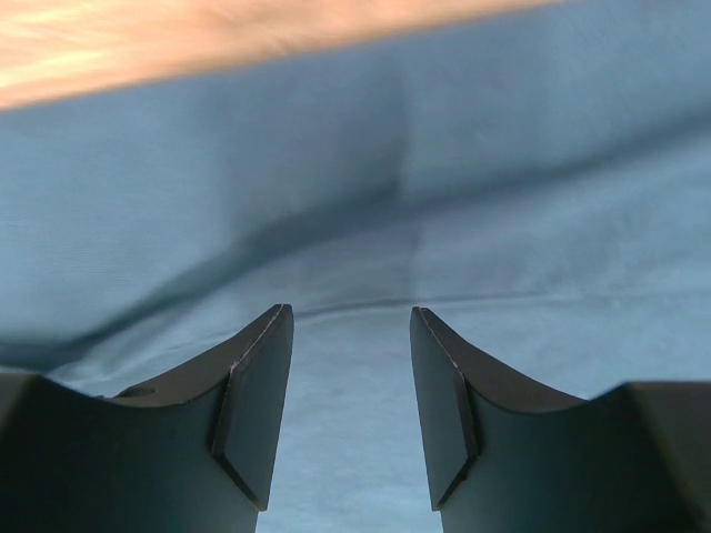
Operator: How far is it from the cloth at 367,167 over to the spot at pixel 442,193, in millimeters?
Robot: About 29 mm apart.
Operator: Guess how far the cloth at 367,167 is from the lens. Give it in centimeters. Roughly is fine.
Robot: It's roughly 15 cm from the lens.
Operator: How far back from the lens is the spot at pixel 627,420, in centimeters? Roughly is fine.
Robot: Roughly 4 cm.
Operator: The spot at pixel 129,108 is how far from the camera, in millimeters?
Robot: Approximately 154 mm.
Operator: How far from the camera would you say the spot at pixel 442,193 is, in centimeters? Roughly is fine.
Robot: Looks like 16 cm.
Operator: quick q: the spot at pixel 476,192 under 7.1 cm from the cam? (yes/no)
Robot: no
